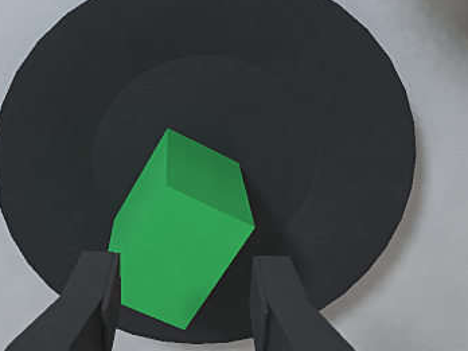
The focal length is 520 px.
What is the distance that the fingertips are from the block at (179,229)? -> approximately 1.9 inches
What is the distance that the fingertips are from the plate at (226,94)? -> approximately 4.4 inches
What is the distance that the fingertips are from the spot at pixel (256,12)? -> approximately 4.7 inches
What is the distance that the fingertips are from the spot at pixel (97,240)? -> approximately 4.8 inches
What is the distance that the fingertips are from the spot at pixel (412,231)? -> approximately 7.1 inches
